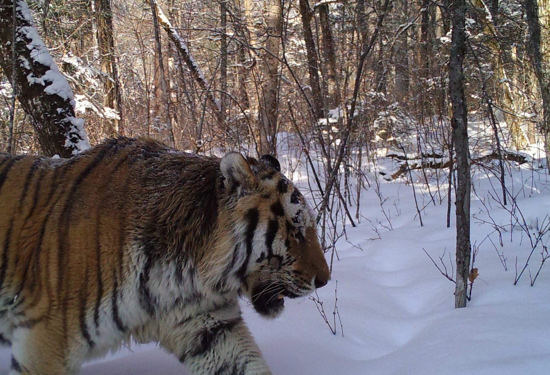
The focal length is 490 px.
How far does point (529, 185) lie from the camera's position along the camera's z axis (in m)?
7.62

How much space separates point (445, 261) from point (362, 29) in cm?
300

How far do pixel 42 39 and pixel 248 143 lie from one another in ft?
8.50

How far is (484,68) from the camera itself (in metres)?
10.7

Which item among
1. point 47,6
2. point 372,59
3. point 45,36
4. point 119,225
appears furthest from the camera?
point 372,59

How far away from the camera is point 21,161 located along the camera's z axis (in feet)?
8.97

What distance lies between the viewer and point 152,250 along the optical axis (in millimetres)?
2368

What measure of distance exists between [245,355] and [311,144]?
32.8 feet

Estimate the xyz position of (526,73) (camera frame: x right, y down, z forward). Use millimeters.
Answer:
(4509, -2037, 9271)

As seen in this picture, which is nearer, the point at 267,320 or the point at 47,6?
the point at 267,320

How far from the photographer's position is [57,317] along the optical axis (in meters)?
2.20

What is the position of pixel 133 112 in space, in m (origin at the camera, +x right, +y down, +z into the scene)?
(-2.54, -1.33, 8.74)

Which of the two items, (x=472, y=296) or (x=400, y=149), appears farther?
(x=400, y=149)

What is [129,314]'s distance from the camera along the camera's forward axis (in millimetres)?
2305

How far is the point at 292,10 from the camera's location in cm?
1418

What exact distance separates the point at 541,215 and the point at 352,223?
1962 millimetres

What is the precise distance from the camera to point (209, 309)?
2.51 meters

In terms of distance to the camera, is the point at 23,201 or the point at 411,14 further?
the point at 411,14

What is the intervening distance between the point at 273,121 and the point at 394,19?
735 cm

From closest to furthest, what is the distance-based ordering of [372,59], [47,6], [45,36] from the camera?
[47,6]
[45,36]
[372,59]

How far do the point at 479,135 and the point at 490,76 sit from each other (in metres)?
1.30

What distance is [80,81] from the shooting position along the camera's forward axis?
936 cm

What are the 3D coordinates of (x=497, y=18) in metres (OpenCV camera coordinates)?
(4.31, -3.27, 10.00)
